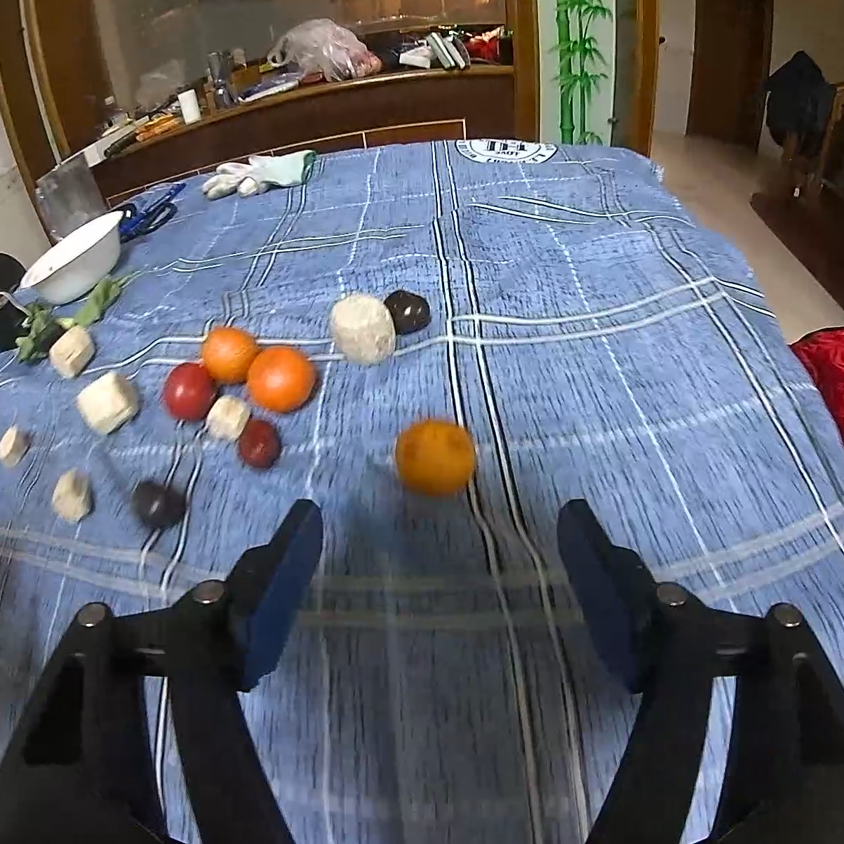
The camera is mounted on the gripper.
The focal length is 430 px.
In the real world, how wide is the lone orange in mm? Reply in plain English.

Somewhere near 32 millimeters.

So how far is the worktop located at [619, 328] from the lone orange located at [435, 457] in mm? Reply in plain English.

Approximately 141 millimeters.

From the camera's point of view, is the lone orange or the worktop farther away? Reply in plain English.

It's the worktop.

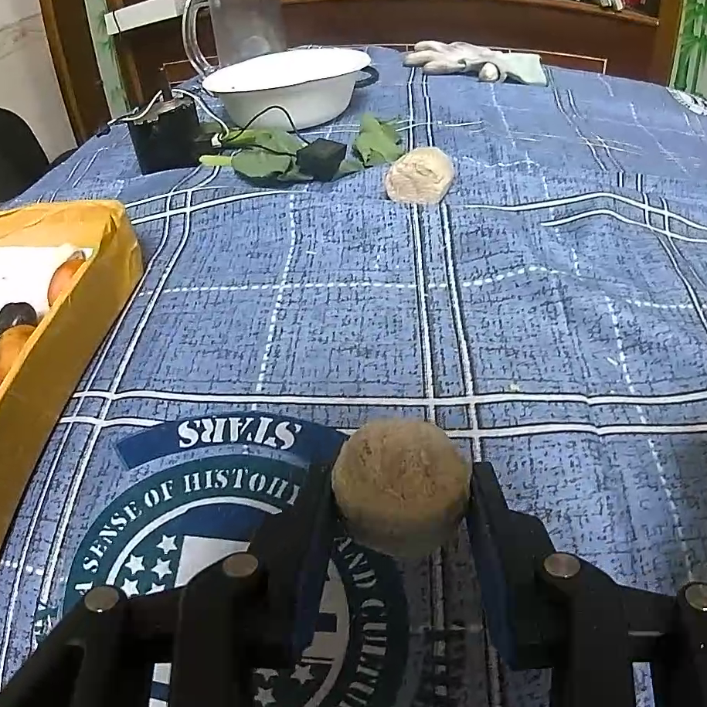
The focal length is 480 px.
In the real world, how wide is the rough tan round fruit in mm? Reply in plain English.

Somewhere near 30 millimeters.

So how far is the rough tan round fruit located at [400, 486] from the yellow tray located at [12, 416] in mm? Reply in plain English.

Approximately 156 millimeters.

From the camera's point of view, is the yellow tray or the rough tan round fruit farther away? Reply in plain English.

It's the yellow tray.

